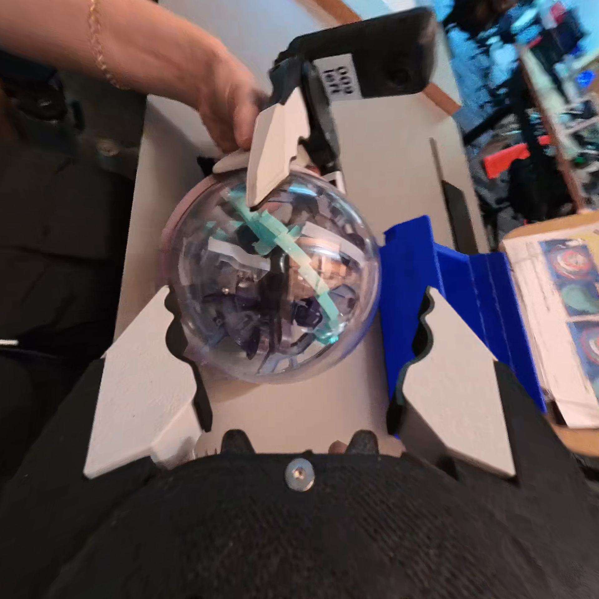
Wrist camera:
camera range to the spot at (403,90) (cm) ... 19.0
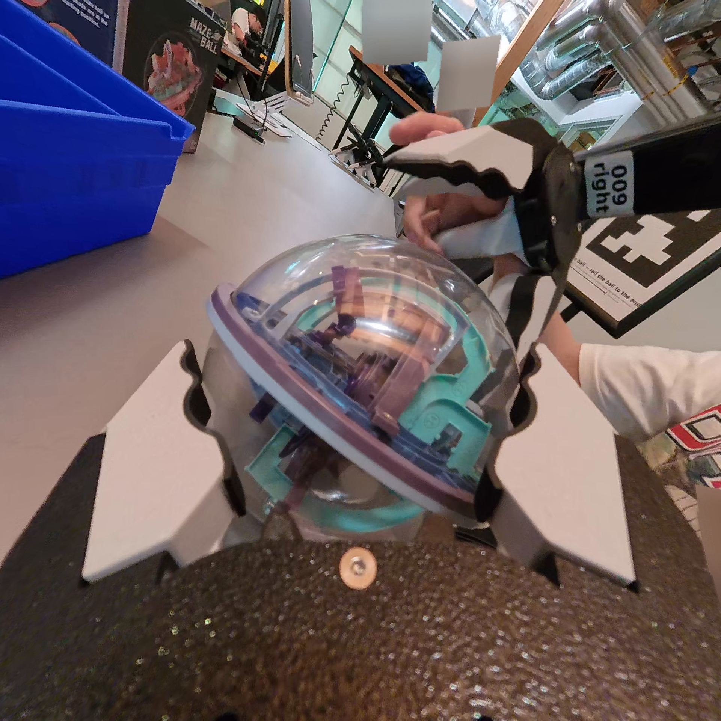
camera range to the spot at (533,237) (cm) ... 20.2
